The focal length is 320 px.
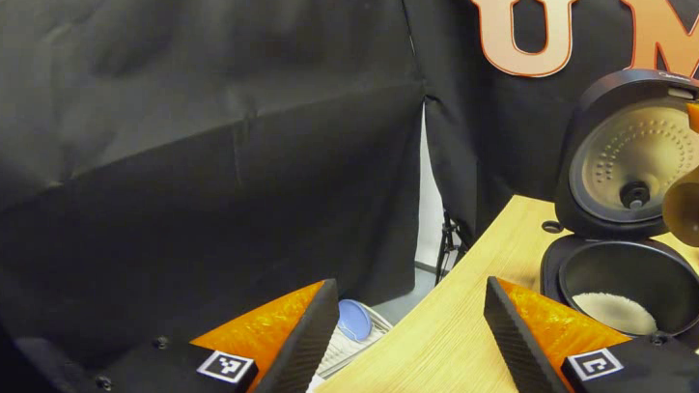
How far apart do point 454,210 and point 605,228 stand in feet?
2.693

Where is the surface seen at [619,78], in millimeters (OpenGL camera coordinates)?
(261, 125, -194)

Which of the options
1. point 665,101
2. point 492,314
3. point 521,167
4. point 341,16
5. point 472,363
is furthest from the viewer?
point 521,167

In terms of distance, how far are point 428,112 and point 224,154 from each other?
747 mm

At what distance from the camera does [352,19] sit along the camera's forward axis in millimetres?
696

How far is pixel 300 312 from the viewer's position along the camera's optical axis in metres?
0.122

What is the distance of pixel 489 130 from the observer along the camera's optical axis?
90.4 centimetres

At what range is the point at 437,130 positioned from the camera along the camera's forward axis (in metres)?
1.019

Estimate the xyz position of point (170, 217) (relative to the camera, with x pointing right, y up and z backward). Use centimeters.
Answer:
(-30.6, -5.0, -46.3)

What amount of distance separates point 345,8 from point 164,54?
1.658ft

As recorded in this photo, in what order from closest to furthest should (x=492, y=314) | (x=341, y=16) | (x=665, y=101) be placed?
(x=492, y=314) → (x=665, y=101) → (x=341, y=16)

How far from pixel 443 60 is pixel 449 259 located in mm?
933

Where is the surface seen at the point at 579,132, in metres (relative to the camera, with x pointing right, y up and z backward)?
(0.239, 0.070, -0.251)

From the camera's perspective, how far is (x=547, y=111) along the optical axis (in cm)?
70.1

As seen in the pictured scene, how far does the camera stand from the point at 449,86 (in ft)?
3.022

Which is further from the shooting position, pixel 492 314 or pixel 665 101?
pixel 665 101

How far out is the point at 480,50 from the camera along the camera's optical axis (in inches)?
31.04

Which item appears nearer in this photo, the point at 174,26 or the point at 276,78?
the point at 174,26

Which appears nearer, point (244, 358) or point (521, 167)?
point (244, 358)

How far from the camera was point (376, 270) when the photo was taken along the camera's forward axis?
1225 millimetres

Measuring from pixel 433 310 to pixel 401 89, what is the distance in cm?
69.7

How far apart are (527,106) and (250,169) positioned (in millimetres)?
757

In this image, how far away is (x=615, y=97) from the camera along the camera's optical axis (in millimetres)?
200
